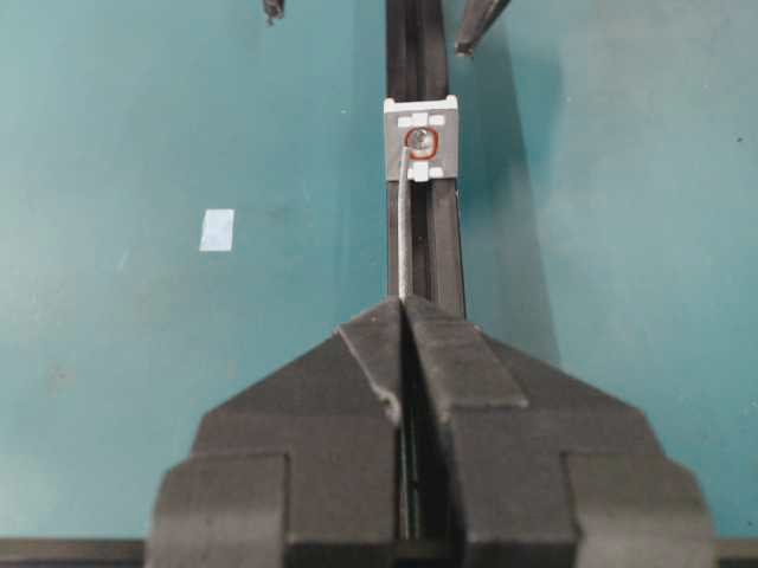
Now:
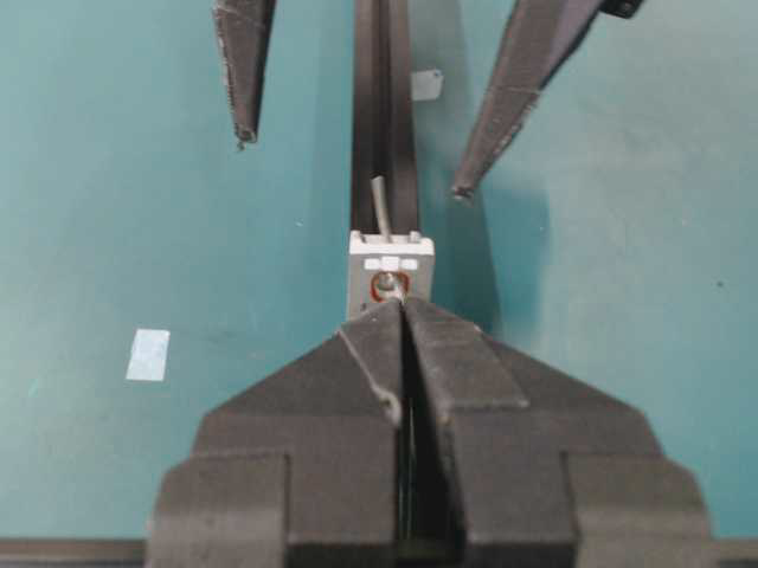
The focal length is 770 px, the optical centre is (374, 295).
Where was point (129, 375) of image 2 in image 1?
[202, 247]
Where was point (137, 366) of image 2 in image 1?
[208, 239]
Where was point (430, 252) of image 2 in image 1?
[454, 106]
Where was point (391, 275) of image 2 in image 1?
[422, 131]
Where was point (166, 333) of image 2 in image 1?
[230, 211]
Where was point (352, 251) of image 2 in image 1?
[386, 110]
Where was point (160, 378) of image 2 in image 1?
[228, 248]
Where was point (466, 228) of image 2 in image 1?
[496, 102]
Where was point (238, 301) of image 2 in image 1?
[291, 180]
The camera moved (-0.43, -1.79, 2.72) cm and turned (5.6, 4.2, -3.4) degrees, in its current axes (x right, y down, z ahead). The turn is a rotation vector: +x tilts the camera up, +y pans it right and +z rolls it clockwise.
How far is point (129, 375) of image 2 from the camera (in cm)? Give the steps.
In image 1: (202, 247)
Lens distortion: small
Corrected for the turn = (202, 247) rotated by (-5.6, -4.2, 3.4) degrees = (143, 310)
Disparity in y = 310 - 375 = -65 px
Pixels from centre = 310 - 295 = 15 px
Depth = (focal length · move down - pixels from centre · move ahead) / disparity = (770 · (-1.79) - 15 · 2.72) / (-65) = (-1378.3 - 40.8) / (-65) = -1419.1 / (-65) = 21.8 cm
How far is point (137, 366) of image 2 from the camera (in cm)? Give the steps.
In image 1: (208, 239)
Lens distortion: small
Corrected for the turn = (208, 239) rotated by (-5.6, -4.2, 3.4) degrees = (150, 302)
Disparity in y = 302 - 366 = -64 px
Pixels from centre = 302 - 295 = 7 px
Depth = (focal length · move down - pixels from centre · move ahead) / disparity = (770 · (-1.79) - 7 · 2.72) / (-64) = (-1378.3 - 19.04) / (-64) = -1397.34 / (-64) = 21.8 cm
